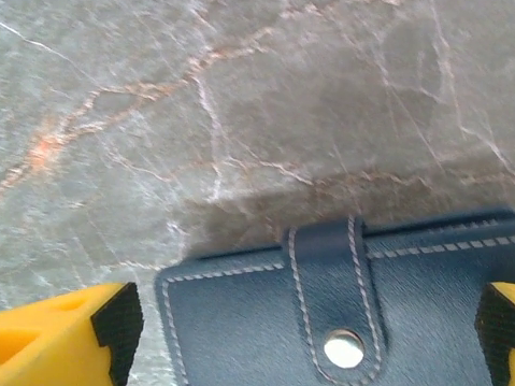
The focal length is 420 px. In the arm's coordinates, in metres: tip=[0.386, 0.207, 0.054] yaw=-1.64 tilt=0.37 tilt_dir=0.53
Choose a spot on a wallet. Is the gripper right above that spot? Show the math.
Wallet: pixel (281, 341)
Where the gripper would land: (321, 271)
Offset right in the picture ≈ -0.012 m
Offset up in the picture ≈ -0.022 m
Picture right, in the arm's axes = (cos(yaw), sin(yaw)) = (cos(-1.64), sin(-1.64)) = (-0.069, -0.998)
Picture up, in the arm's axes = (-sin(yaw), cos(yaw)) = (0.998, -0.069)
Move = offset right × picture right + offset up × picture up = -0.012 × (-0.069, -0.998) + (-0.022) × (0.998, -0.069) = (-0.021, 0.013) m
New position = tip + move = (0.386, 0.207) + (-0.021, 0.013) = (0.365, 0.220) m
Distance to move = √((-0.021)² + 0.013²) = 0.025 m
Lined up (within 0.02 m)? 0.025 ≥ 0.02, so no
